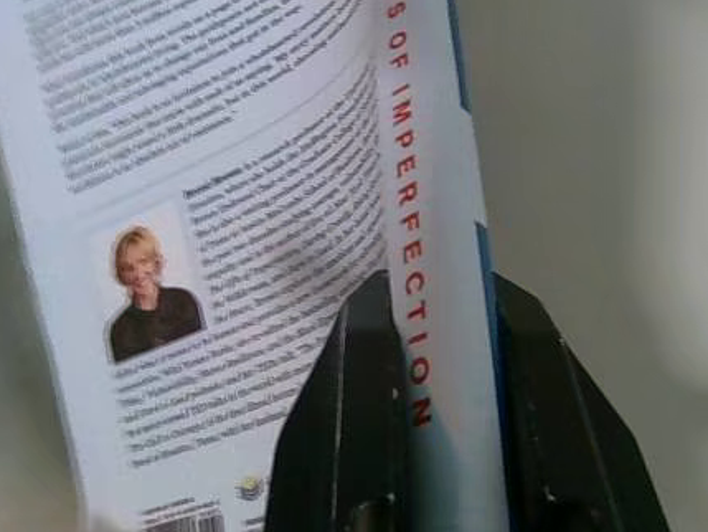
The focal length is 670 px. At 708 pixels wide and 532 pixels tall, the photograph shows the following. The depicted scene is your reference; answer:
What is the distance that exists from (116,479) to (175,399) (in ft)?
0.067

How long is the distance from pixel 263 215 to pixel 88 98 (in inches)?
2.09

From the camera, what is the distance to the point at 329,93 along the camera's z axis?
12.5cm

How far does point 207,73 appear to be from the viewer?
13.7 centimetres

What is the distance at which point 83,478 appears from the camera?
0.458ft

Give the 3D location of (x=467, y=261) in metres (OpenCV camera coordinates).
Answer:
(0.015, -0.001, 0.084)

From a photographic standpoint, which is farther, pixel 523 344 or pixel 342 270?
pixel 342 270

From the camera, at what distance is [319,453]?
0.071 meters

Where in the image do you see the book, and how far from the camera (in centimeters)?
(264,215), 12.8 centimeters

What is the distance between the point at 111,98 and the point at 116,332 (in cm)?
5.1

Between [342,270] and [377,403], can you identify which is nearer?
[377,403]

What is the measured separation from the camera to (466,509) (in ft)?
0.245

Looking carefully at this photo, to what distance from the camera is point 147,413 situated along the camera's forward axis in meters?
0.132

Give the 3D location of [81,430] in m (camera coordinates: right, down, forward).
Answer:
(-0.056, 0.033, 0.141)

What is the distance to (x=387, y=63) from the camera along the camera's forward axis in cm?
9.9

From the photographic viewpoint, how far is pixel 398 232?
0.090 meters

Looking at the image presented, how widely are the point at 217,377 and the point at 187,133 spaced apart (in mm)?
50

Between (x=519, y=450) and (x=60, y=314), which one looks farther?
(x=60, y=314)
